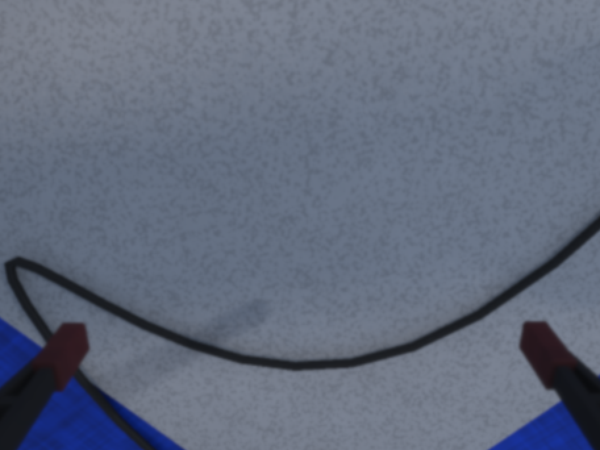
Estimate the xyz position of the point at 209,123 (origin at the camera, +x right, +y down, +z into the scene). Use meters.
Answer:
(-0.031, -0.035, 0.183)

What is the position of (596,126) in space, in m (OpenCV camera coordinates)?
(0.102, -0.034, 0.183)

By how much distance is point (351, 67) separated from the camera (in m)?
0.176

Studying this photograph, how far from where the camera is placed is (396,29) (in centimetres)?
17.2

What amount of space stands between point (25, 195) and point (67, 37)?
5.9 centimetres

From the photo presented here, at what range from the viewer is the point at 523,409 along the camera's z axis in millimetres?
228

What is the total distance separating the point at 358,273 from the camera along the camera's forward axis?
20.4 centimetres

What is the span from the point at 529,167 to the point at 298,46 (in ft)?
0.299

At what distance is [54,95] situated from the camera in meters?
0.180

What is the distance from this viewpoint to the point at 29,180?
19.2 cm

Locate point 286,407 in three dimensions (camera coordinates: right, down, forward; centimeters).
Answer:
(-0.6, 7.8, 22.8)

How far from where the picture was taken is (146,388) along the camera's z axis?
22.5 centimetres

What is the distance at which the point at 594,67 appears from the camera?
0.176 meters

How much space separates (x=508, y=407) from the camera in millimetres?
228
